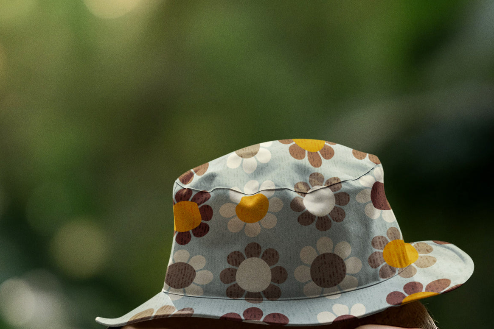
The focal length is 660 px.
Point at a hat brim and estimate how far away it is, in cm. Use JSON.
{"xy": [323, 305], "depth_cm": 54.0}
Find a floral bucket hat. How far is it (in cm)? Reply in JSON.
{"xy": [292, 240], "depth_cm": 55.6}
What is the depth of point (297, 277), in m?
0.554
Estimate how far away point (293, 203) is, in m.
0.560
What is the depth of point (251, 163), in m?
0.600
